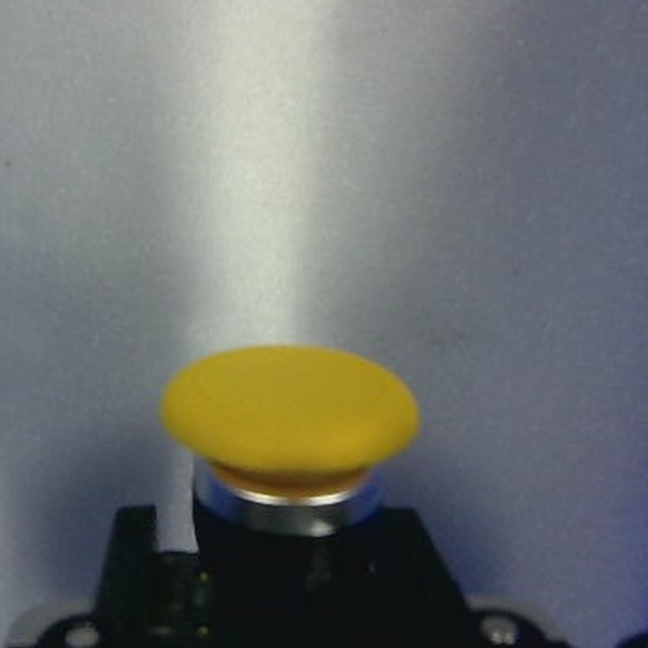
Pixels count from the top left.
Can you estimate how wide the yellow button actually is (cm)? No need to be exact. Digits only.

4

